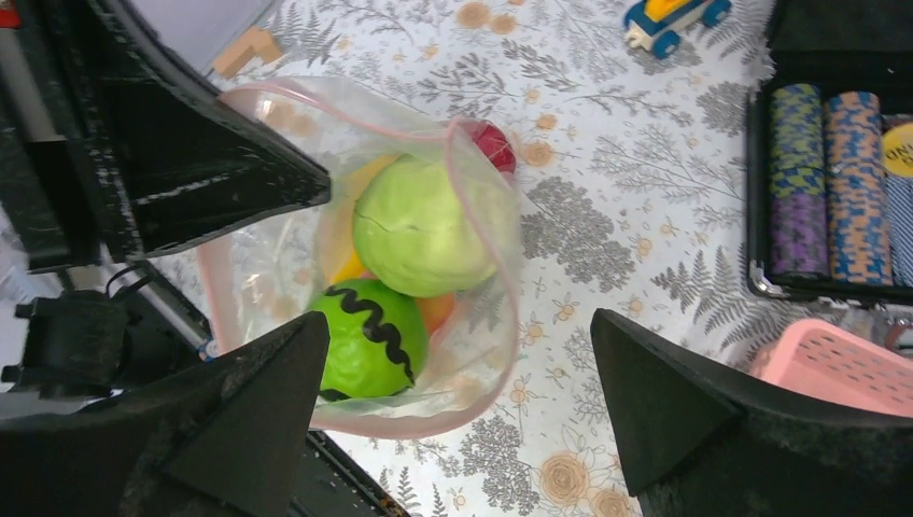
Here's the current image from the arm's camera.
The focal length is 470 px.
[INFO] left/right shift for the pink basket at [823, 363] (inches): right by 11
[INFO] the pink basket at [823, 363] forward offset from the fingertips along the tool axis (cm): 9
